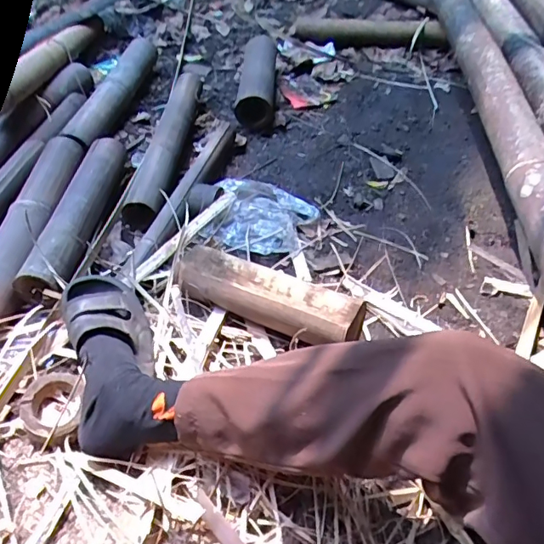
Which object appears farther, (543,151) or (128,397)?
(543,151)

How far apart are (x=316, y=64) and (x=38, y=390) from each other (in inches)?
43.72

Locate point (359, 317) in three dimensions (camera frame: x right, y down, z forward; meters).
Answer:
(0.118, 0.062, 0.682)

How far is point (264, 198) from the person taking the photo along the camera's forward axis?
0.978 metres

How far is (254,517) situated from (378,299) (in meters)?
0.390

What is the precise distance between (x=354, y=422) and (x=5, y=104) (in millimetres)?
997

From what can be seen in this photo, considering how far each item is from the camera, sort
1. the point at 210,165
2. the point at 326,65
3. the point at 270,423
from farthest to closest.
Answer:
the point at 326,65
the point at 210,165
the point at 270,423

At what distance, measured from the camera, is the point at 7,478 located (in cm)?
63.1

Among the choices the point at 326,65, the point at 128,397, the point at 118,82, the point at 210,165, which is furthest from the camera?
the point at 326,65

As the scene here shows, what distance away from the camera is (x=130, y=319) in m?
0.717

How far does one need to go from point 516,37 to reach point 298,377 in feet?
3.228

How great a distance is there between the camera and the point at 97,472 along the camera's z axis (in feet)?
2.001

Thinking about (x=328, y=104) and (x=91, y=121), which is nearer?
(x=91, y=121)

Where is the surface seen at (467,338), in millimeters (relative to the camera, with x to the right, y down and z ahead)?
(166, 56, 426)

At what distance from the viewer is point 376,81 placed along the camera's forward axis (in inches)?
52.10

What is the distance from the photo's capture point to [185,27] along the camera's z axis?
1547 mm

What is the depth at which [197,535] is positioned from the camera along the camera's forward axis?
22.77 inches

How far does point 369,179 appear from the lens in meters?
1.028

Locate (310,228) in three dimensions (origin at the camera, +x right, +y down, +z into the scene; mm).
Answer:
(72, -81, 934)

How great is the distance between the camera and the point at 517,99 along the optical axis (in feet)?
3.104

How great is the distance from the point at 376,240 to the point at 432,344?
47.0 cm

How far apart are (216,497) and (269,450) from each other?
0.117 meters

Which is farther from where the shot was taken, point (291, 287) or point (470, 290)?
point (470, 290)
